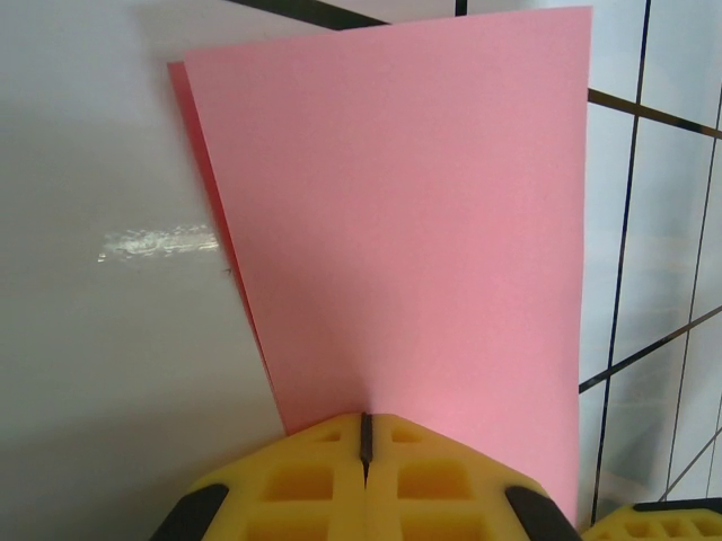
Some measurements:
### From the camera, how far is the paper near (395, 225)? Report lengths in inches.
Somewhere near 3.6 in.

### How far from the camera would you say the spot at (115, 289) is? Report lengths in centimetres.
The spot at (115, 289) sits about 6.2 cm away.

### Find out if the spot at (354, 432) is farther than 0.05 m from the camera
Yes

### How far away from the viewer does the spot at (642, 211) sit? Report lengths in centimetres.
The spot at (642, 211) sits about 17.5 cm away.

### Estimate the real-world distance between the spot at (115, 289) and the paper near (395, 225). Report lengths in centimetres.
5.2 cm

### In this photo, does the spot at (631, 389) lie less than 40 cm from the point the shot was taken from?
Yes

